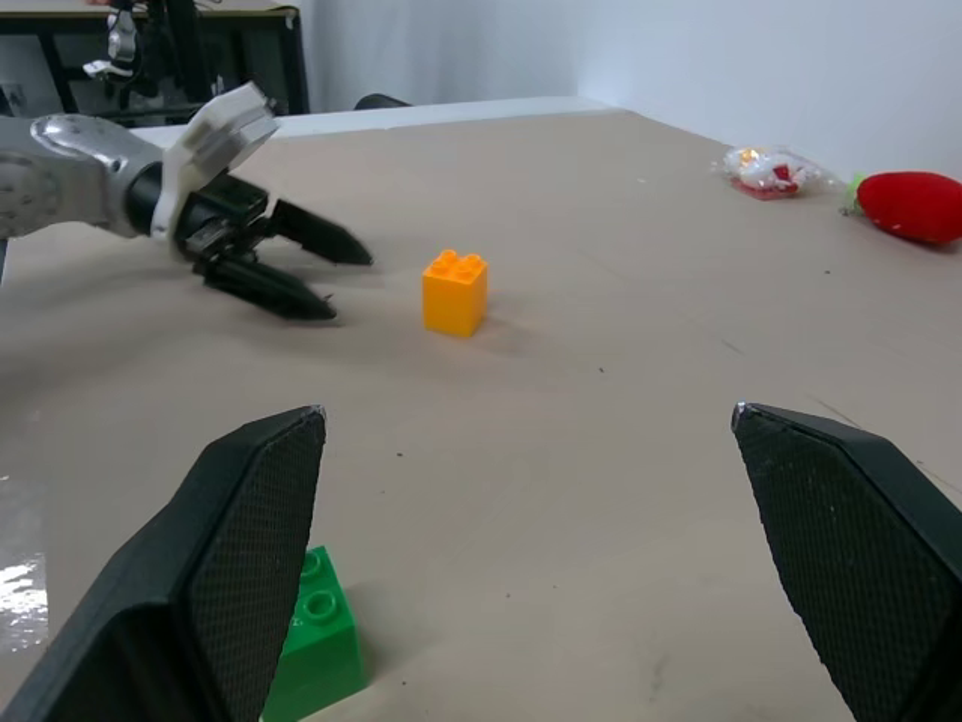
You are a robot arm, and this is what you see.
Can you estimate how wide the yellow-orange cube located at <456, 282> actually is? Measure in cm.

3.6 centimetres

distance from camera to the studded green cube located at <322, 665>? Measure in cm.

16.7 centimetres

